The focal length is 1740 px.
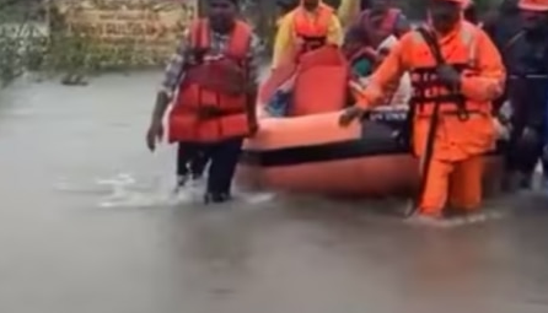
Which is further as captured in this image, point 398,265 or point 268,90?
point 268,90

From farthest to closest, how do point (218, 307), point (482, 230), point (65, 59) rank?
point (65, 59), point (482, 230), point (218, 307)

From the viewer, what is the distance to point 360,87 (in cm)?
1145

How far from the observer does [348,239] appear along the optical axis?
9649mm

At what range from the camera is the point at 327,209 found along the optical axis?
10680 mm

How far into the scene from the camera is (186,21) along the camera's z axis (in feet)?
85.3

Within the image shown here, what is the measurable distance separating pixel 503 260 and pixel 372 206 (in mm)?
1738

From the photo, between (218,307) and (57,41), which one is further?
(57,41)

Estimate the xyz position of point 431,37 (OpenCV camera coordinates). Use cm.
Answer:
(88, -66, 968)

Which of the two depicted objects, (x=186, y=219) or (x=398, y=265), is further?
(x=186, y=219)

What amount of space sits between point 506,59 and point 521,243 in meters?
1.86

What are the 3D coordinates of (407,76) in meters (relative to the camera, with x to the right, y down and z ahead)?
(0.77, -0.46, 10.09)

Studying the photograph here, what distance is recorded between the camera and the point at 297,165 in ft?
35.8

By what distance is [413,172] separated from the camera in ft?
34.7

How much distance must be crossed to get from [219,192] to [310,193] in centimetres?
61

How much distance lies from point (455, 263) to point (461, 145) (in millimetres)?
1063

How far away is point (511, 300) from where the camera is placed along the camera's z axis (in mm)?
8013

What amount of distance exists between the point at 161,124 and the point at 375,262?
6.88ft

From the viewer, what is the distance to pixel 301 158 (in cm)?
1090

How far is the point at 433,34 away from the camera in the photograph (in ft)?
31.8

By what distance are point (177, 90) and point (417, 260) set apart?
6.81ft

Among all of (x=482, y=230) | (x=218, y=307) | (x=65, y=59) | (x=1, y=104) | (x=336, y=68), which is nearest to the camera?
(x=218, y=307)

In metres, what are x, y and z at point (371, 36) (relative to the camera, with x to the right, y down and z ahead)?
(0.75, -0.92, 13.36)
